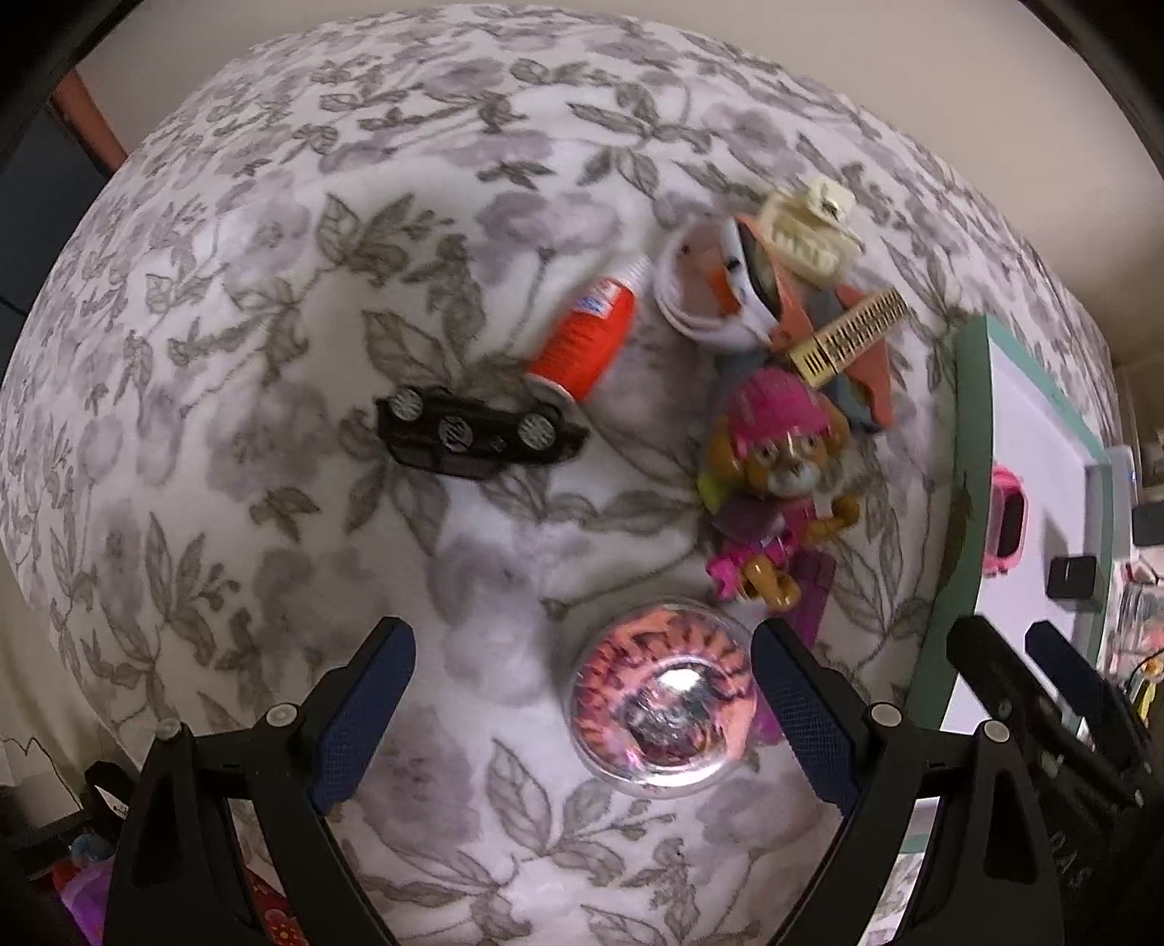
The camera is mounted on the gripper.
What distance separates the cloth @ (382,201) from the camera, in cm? 17.9 cm
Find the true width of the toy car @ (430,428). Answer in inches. 1.0 in
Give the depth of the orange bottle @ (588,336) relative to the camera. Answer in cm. 15.4 cm
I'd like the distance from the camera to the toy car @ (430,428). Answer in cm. 13.7 cm
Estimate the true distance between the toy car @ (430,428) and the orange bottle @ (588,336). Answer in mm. 65 mm
